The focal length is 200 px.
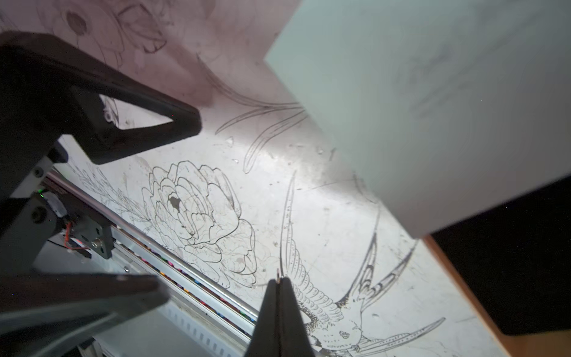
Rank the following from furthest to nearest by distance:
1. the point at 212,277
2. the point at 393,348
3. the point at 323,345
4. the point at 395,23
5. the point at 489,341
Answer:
1. the point at 212,277
2. the point at 323,345
3. the point at 393,348
4. the point at 489,341
5. the point at 395,23

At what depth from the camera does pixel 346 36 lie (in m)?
0.067

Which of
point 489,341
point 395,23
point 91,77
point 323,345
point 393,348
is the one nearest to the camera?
point 395,23

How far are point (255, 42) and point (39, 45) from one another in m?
0.100

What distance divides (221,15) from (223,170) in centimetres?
9.2

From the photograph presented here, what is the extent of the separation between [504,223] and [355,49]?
8.8 cm

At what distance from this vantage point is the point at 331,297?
16.7 cm

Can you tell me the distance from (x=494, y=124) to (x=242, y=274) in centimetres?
19.8

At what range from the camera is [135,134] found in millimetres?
125

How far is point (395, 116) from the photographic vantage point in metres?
0.071

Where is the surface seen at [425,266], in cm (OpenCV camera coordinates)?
(8.5, 5.0, 12.8)

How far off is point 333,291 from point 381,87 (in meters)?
0.145

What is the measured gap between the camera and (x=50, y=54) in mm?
88

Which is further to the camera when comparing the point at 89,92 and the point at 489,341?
the point at 489,341

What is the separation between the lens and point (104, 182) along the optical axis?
22.9 centimetres

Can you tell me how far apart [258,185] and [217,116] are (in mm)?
53

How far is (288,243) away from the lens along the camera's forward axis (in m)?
0.161

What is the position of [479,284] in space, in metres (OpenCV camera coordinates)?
(0.089, 0.045, 0.098)

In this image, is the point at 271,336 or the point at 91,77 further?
the point at 91,77

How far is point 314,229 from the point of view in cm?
14.7

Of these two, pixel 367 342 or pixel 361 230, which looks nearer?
pixel 361 230

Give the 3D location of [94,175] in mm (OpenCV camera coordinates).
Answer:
(-224, -3, 230)

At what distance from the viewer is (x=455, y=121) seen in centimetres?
6.6
